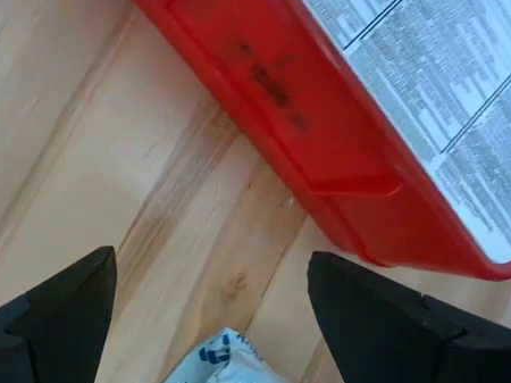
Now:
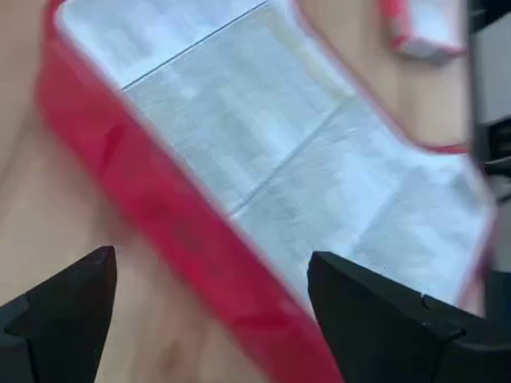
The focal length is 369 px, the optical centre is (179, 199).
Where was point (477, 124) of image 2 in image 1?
out of view
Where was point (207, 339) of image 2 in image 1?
[275, 280]
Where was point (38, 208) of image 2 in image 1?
[132, 100]
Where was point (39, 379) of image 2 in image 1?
on the gripper
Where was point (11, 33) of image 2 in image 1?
out of view
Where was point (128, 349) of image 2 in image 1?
[196, 270]
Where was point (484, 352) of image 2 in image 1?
on the gripper
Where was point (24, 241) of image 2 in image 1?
[112, 133]
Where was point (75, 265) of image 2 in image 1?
on the gripper
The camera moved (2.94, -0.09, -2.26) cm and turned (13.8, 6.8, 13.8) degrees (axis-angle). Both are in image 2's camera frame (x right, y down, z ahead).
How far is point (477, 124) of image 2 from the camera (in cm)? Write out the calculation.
Same point in image 1: out of view, so can't triangulate
Depth ≈ 36.3 cm
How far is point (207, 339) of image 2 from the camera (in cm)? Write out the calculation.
Same point in image 1: (275, 280)
Lens distortion: small
Without the rotation = (275, 280) rotated by (-13.8, -6.8, -13.8) degrees = (263, 353)
Disparity in x = 263 - 207 = 56 px
Pixels from centre = 263 - 179 = 84 px
Depth = (focal length · move right - pixels from centre · move ahead) / disparity = (369 · 2.94 - 84 · (-2.26)) / 56 = (1084.86 - (-189.84)) / 56 = 1274.7 / 56 = 22.8 cm
